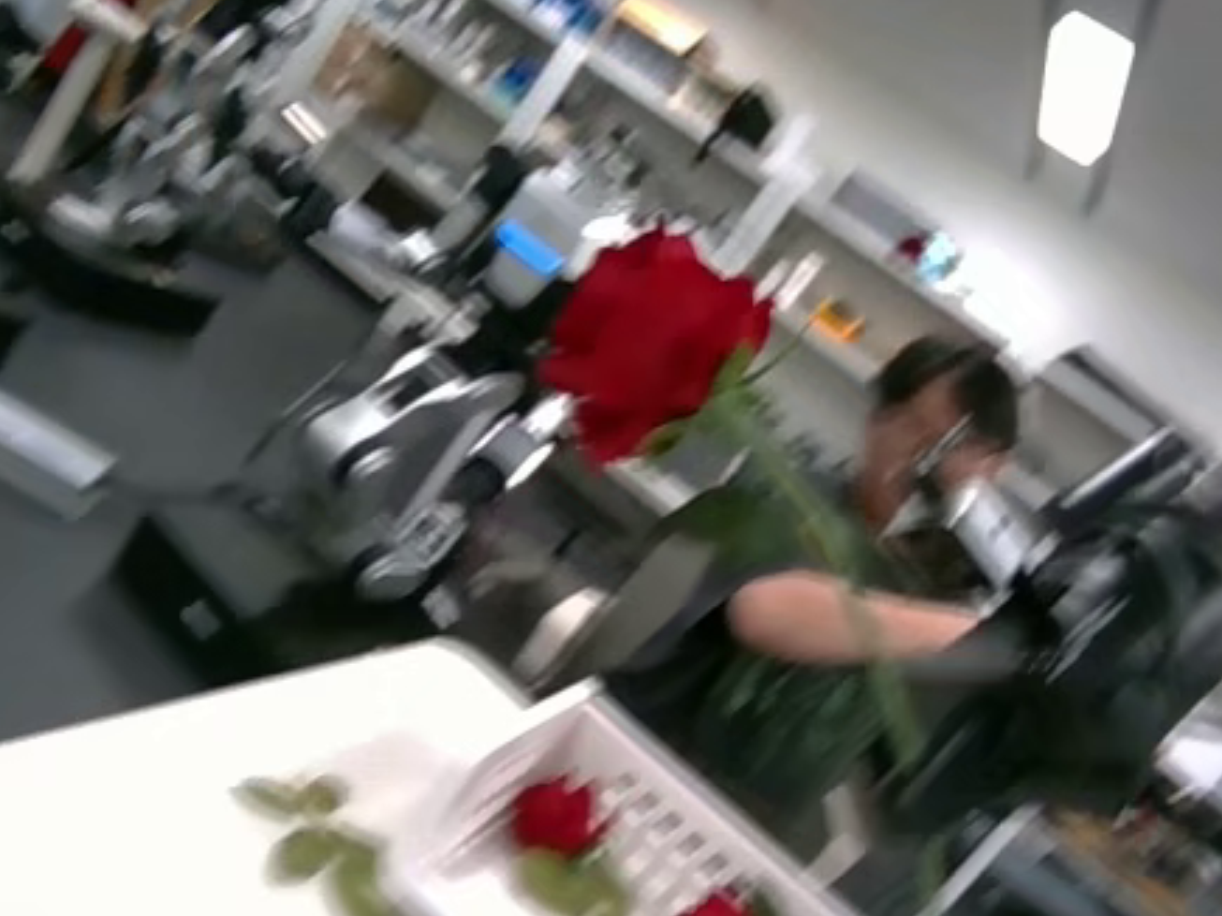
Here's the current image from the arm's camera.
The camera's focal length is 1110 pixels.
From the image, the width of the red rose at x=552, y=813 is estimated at 0.053 metres.
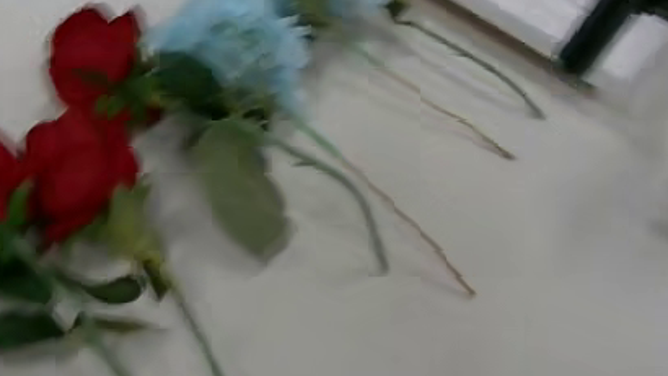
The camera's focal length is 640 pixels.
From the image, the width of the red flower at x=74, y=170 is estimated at 0.063 metres.
